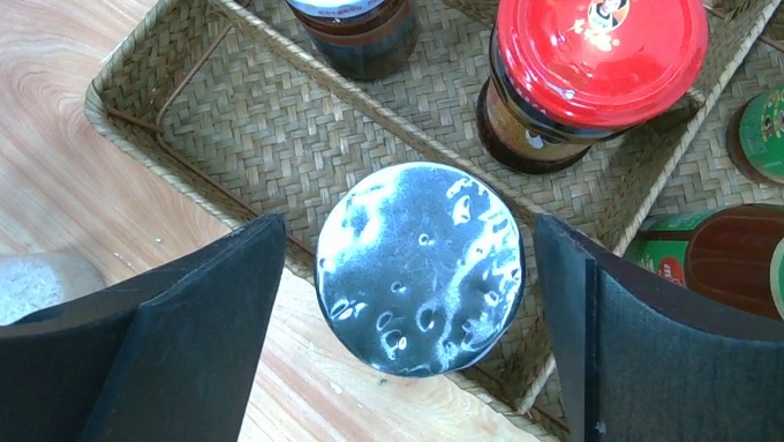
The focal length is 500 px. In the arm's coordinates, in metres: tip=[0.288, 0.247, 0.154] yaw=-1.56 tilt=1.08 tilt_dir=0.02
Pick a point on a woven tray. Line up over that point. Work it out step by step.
Woven tray: at (219, 100)
Where the gripper would land: (408, 227)
Error right in the picture: about -0.123 m
Error up in the picture: about 0.086 m
Picture right, in the arm's axes = (cos(yaw), sin(yaw)) = (cos(-1.56), sin(-1.56)) = (0.011, -1.000)
Picture up, in the arm's axes = (-sin(yaw), cos(yaw)) = (1.000, 0.011)
Move = error right * picture right + error up * picture up = -0.123 * (0.011, -1.000) + 0.086 * (1.000, 0.011) = (0.085, 0.124) m
New position = tip + move = (0.288, 0.247) + (0.085, 0.124) = (0.373, 0.371) m
Length of the move = sqrt(0.085^2 + 0.124^2) = 0.150 m
Already lined up (within 0.02 m)? 0.150 >= 0.02, so no
